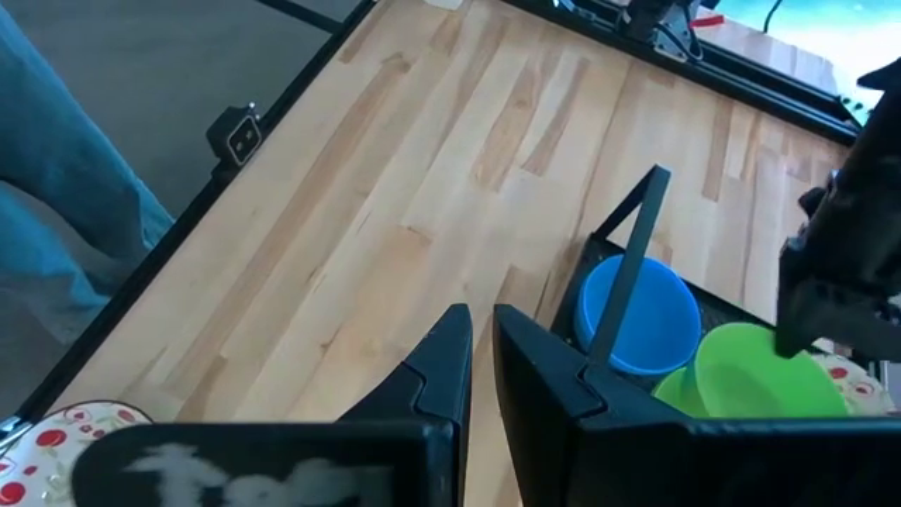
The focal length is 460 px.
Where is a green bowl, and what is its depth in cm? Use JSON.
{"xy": [755, 385], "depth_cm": 36.7}
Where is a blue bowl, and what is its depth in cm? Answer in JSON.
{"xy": [658, 338], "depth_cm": 46.0}
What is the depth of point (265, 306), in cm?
45.1
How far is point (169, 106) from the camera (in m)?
1.506
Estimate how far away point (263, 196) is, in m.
0.501
